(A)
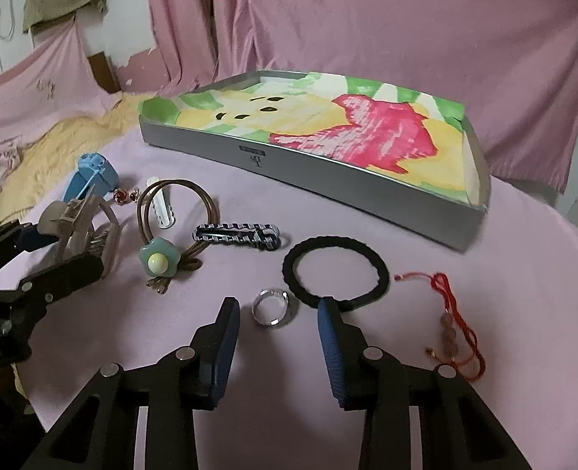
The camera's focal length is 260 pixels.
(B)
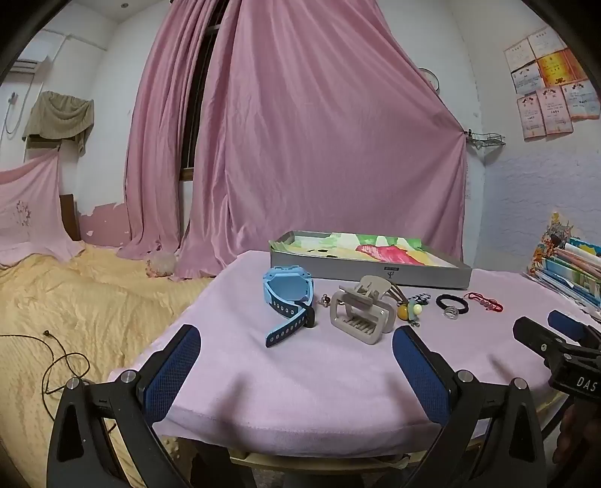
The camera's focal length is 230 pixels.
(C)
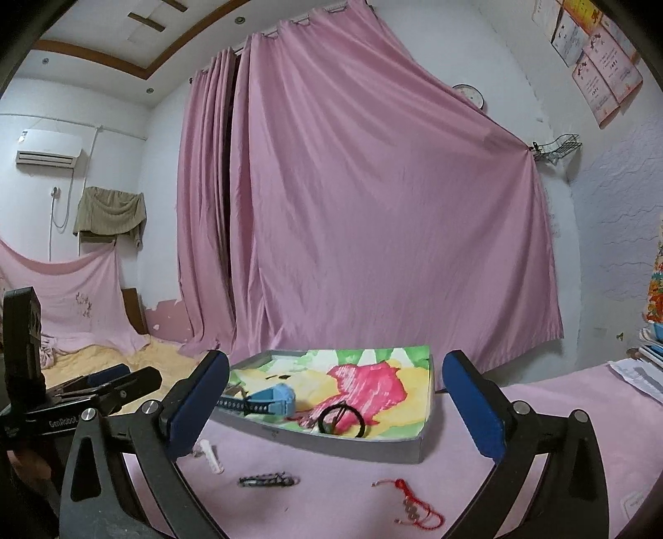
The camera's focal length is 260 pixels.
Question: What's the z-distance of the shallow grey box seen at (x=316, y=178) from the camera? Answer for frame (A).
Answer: 17.1 cm

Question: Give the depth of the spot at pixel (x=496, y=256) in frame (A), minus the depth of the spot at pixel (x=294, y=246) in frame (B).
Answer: -36.9 cm

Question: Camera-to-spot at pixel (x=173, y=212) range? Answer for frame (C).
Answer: 177.2 cm

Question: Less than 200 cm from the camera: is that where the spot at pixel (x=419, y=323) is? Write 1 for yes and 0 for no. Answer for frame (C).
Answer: 1

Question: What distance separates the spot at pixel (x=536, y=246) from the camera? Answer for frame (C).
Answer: 83.6 cm

